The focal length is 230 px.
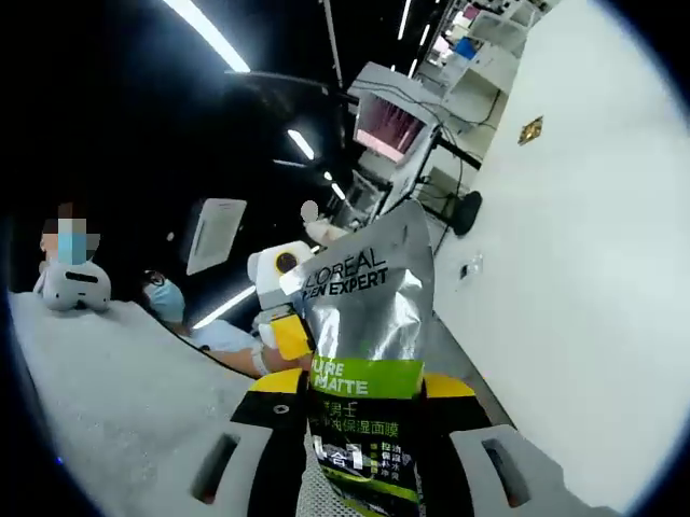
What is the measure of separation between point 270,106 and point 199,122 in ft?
5.49

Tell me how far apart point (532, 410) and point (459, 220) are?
14.18 inches

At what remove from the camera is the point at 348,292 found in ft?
0.31

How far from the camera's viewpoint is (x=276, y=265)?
0.22 m

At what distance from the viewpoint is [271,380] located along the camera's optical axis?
9.1 centimetres

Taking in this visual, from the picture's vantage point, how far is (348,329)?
90 millimetres

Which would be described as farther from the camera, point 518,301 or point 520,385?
point 518,301

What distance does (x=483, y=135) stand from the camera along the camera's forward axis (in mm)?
2393

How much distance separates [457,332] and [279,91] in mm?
734

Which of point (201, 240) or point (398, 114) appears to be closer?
point (398, 114)

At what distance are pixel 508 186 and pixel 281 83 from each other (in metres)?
0.60

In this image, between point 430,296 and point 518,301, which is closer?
point 430,296

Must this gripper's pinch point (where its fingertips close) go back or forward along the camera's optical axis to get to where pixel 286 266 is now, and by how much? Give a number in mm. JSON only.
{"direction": "forward", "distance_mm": 96}

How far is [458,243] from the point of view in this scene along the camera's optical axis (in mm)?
405

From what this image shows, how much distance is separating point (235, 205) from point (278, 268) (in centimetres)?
275.8

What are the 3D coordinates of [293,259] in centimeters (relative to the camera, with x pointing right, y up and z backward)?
(-6.8, 1.2, -22.6)

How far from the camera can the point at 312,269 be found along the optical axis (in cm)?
11.0

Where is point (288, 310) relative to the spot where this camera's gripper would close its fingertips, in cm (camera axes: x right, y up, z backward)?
(-8.1, 1.6, -8.4)

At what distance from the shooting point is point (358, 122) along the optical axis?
2.304 feet

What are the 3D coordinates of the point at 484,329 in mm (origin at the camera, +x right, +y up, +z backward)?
(144, -68, -230)

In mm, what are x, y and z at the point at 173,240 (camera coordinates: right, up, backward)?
(-2078, 330, -1889)

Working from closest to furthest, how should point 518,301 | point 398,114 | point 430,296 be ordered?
point 430,296 < point 518,301 < point 398,114

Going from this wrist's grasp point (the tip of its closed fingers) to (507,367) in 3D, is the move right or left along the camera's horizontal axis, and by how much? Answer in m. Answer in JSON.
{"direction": "right", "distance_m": 0.127}

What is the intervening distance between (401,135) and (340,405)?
0.78 metres

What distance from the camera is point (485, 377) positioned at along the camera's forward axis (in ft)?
0.61

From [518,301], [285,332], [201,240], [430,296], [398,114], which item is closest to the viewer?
[430,296]

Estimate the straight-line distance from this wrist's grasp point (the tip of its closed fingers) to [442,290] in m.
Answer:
0.29
